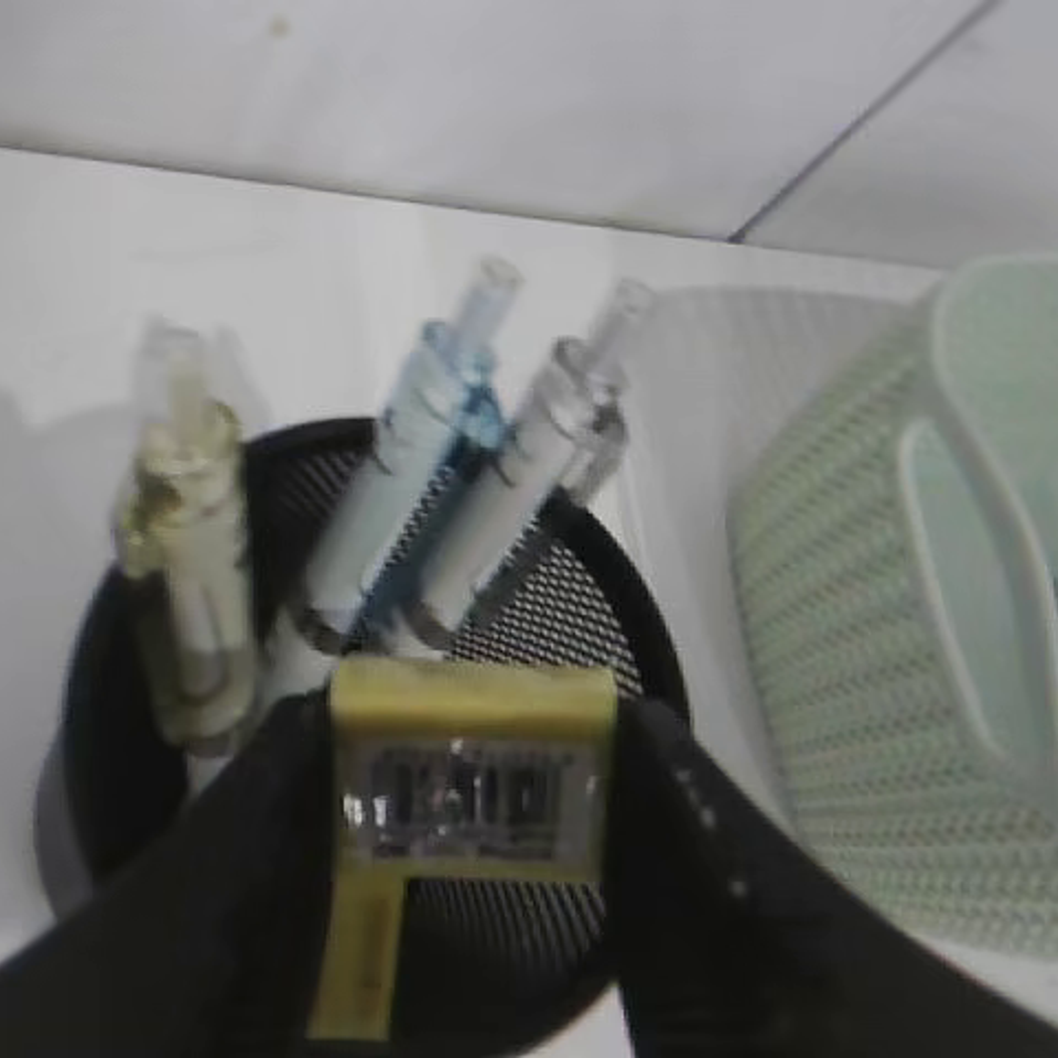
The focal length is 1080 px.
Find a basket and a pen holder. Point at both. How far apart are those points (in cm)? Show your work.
Basket: at (902, 534), depth ≈ 21.7 cm
Pen holder: at (501, 959), depth ≈ 13.3 cm
Offset across the image ≈ 9.7 cm
Depth offset = 21.7 − 13.3 = 8.4 cm
Total distance = √(offset across the image² + depth offset²) = √(9.7² + 8.4²) = 12.8 cm
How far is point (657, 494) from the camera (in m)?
0.283
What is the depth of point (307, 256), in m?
0.269
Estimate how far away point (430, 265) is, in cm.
28.3
